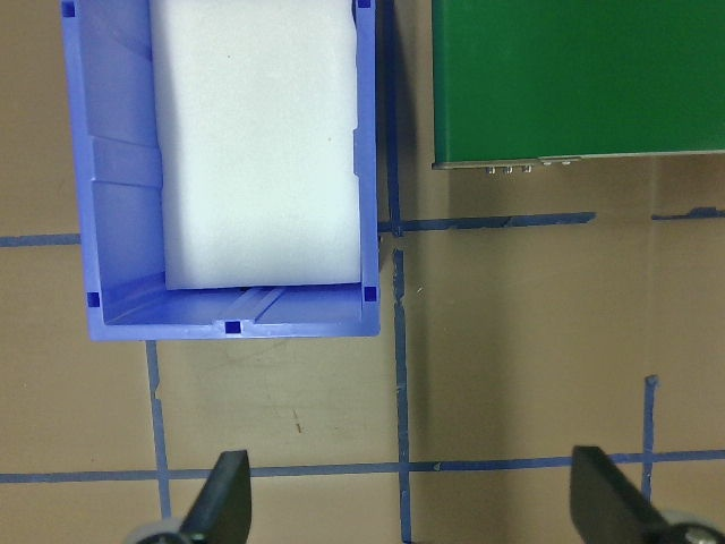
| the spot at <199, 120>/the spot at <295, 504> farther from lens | spot at <295, 504> |
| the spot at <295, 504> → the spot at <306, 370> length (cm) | 14 |
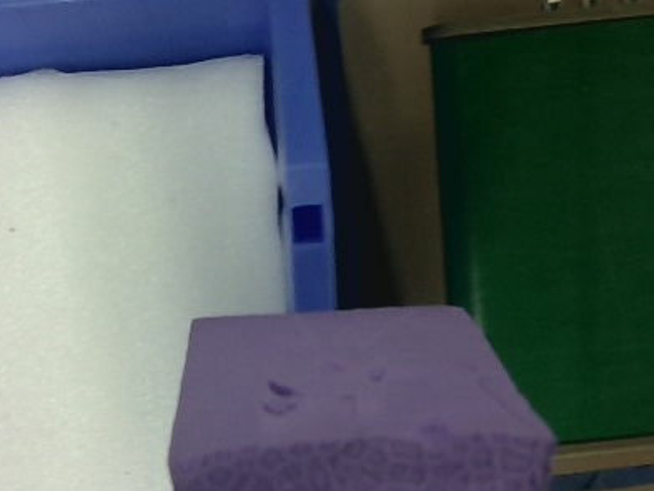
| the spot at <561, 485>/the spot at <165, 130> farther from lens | spot at <561, 485> |
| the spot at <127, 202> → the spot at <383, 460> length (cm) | 21 |
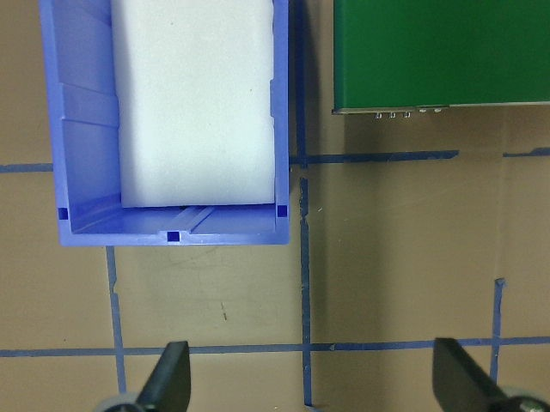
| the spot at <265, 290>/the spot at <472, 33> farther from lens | spot at <265, 290> |
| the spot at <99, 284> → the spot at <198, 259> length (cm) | 13 |
